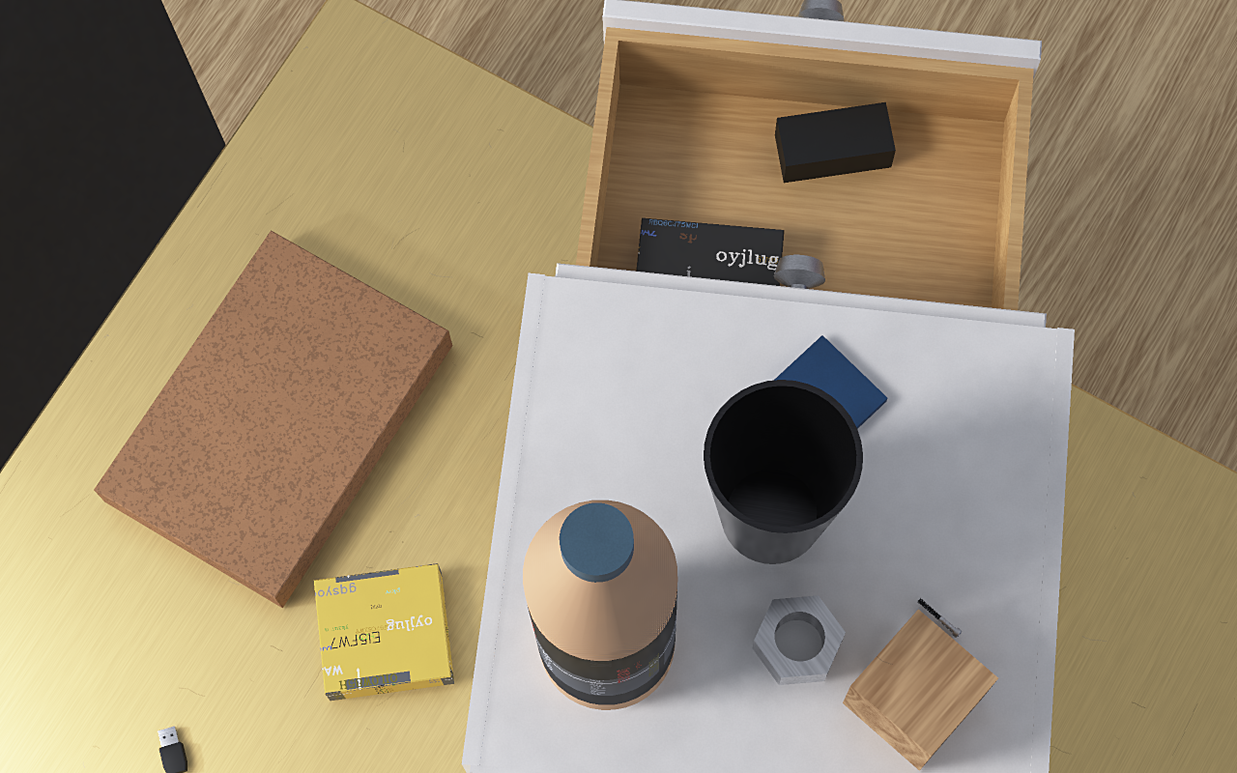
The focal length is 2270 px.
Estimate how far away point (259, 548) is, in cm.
155.7
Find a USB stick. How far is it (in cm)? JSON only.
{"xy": [172, 751], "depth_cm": 154.2}
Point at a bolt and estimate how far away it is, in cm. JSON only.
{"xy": [940, 618], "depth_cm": 111.5}
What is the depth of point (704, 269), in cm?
132.8
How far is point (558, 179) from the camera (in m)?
1.674
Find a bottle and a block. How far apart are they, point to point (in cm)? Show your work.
Bottle: pixel (602, 602), depth ≈ 94.1 cm
Block: pixel (919, 689), depth ≈ 105.9 cm
Offset in the image plane ≈ 15.6 cm
Depth offset = 105.9 - 94.1 = 11.8 cm
Distance = √(offset in the image plane² + depth offset²) = √(15.6² + 11.8²) = 19.6 cm
